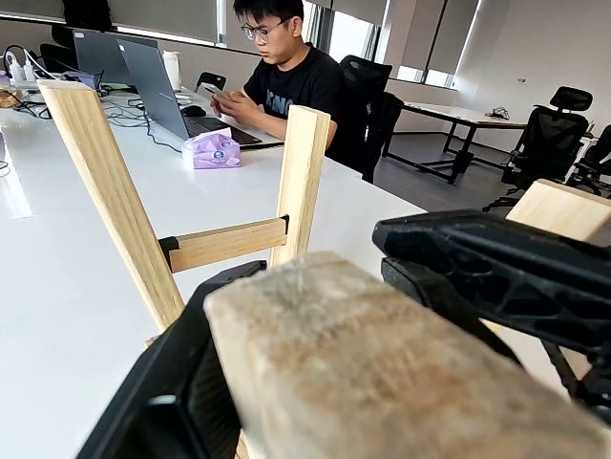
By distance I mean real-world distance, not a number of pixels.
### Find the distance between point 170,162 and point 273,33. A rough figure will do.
Around 23 inches.

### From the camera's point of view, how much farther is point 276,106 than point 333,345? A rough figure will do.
Around 43 inches.

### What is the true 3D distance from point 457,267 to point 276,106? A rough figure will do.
Around 49 inches.

